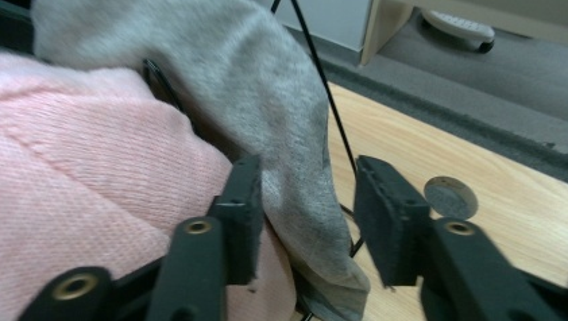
(1) Find the depth of pixel 414,159. In centimetres, please.
Solution: 31.1 centimeters
(2) Under 40 centimeters from the camera, pixel 528,236? Answer yes or no.
Solution: Yes
(3) Work out how far pixel 394,120 is from the camera's viewpoint. In centimetres, please.
Solution: 34.8 centimeters
(4) Which is the more distant of pixel 217,77 and pixel 158,229?
Solution: Pixel 217,77
(5) Depth estimate for pixel 151,213, please. In centimetres, please.
Solution: 9.0 centimeters
(6) Depth estimate for pixel 374,301, please. In centimetres, please.
Solution: 22.4 centimeters
